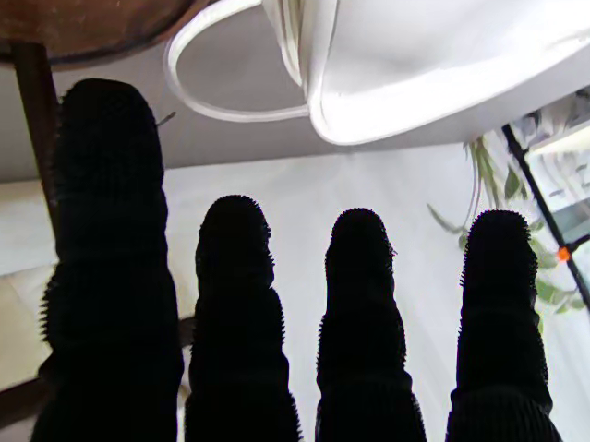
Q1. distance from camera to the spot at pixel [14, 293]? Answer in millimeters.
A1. About 382 millimeters.

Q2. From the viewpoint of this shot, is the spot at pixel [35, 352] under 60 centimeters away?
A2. Yes.

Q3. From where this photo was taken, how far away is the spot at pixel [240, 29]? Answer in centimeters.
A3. About 29 centimeters.

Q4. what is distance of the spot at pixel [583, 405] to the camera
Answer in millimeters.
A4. About 796 millimeters.

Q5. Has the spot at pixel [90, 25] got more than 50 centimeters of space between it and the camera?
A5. No.

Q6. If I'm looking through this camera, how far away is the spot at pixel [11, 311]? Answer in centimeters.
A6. About 37 centimeters.

